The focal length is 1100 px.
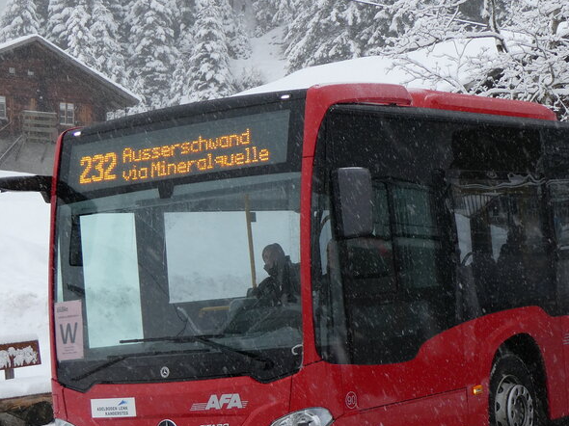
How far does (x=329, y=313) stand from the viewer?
699 cm

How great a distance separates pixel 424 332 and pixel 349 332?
0.81m

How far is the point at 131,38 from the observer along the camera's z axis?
69.3m

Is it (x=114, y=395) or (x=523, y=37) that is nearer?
(x=114, y=395)

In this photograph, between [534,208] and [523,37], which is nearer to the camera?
[534,208]

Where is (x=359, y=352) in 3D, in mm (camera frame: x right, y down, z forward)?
(487, 908, 7103)

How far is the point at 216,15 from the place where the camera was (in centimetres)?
6461

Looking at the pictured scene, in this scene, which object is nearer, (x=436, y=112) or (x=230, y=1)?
(x=436, y=112)

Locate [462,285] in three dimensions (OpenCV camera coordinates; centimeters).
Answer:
(132, 54, 807)

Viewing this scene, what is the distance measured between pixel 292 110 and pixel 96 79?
46281mm

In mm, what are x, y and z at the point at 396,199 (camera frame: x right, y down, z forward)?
(787, -97, 7665)

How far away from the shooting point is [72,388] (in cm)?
774

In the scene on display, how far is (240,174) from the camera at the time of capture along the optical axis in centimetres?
733

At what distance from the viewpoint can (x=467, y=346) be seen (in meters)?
8.00

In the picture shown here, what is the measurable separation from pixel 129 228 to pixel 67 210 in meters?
0.58

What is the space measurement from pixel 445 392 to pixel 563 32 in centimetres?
1505

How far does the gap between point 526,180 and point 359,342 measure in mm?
2687

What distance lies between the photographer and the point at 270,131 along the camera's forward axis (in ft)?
24.0

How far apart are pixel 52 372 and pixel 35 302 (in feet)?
38.1

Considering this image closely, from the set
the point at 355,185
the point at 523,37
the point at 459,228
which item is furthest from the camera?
the point at 523,37

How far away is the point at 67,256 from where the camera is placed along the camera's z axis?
25.7ft

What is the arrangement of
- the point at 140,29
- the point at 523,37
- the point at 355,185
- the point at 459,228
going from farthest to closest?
the point at 140,29 → the point at 523,37 → the point at 459,228 → the point at 355,185

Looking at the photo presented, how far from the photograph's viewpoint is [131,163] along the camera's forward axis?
7.76 meters
